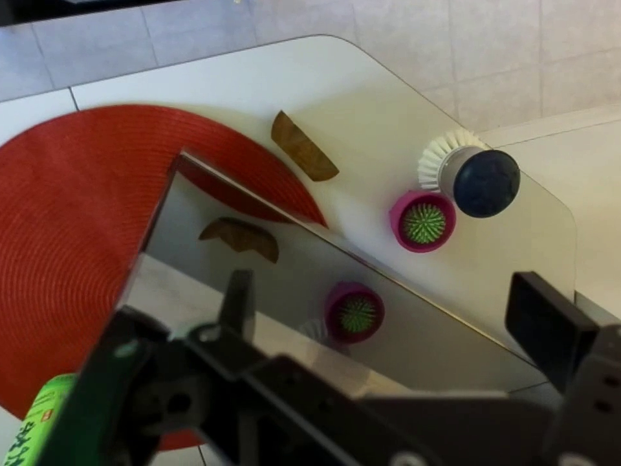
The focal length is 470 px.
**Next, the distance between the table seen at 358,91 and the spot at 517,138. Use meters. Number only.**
0.959

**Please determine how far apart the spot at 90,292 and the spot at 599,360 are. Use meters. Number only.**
0.444

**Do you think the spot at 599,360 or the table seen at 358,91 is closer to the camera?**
spot at 599,360

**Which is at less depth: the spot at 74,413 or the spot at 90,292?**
spot at 74,413

